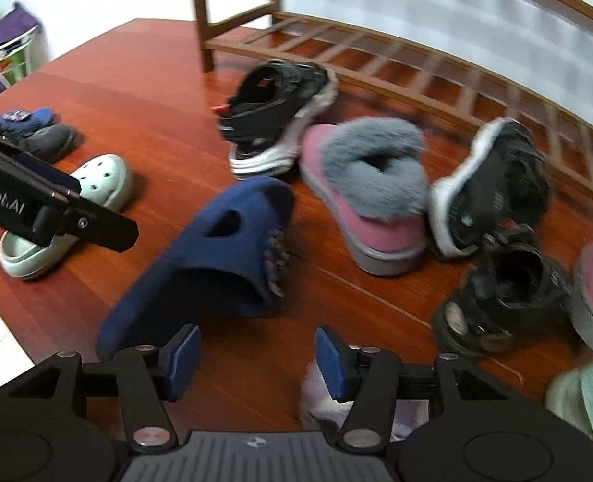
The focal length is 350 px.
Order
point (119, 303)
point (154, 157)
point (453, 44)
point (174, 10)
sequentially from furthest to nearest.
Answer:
point (174, 10), point (453, 44), point (154, 157), point (119, 303)

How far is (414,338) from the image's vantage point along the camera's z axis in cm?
27.6

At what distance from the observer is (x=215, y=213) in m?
0.239

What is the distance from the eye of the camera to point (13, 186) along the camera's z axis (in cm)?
8.6

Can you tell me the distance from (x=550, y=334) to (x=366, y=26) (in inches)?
22.96

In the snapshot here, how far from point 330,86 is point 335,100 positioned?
0.082 metres

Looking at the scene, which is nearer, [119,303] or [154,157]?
[119,303]

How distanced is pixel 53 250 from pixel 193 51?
1.644ft

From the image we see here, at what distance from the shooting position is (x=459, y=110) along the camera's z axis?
0.403m

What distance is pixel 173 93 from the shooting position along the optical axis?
500 mm

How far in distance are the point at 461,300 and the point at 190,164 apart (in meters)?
0.316

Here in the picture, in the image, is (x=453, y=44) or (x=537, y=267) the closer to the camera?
(x=537, y=267)

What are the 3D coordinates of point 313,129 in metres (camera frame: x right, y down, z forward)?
(0.020, -0.120, 0.375)

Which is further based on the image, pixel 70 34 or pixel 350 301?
pixel 70 34

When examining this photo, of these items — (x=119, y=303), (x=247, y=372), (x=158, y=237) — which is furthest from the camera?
(x=158, y=237)

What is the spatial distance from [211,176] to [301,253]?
5.54 inches

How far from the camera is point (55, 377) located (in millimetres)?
70

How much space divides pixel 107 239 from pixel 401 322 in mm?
231

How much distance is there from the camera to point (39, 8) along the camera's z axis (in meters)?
0.968

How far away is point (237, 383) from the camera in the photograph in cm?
24.8

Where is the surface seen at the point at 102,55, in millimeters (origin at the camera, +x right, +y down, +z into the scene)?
(-426, -425, 639)

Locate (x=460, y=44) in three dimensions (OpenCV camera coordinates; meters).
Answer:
(0.295, -0.338, 0.508)

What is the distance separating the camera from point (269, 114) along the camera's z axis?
31.8 cm
